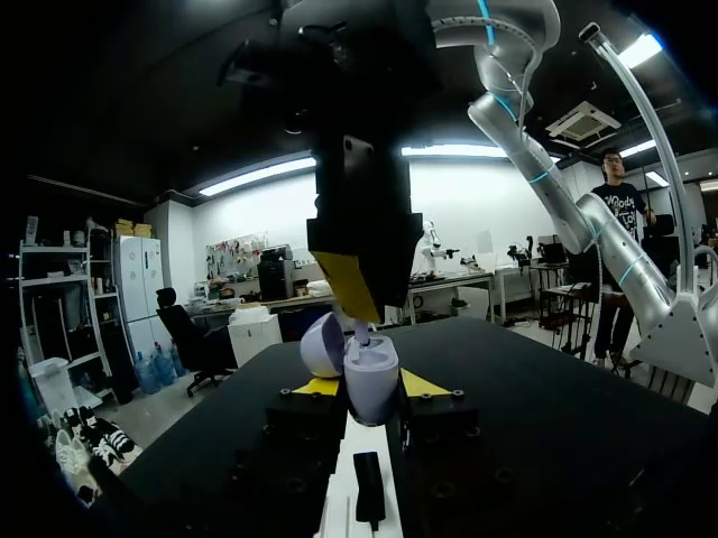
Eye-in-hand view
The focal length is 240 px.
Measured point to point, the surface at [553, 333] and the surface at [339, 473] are 9.2 feet apart.
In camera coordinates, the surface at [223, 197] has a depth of 10.1 feet.
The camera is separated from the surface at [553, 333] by 6.8 feet.
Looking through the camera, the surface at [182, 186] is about 8.3 feet away.
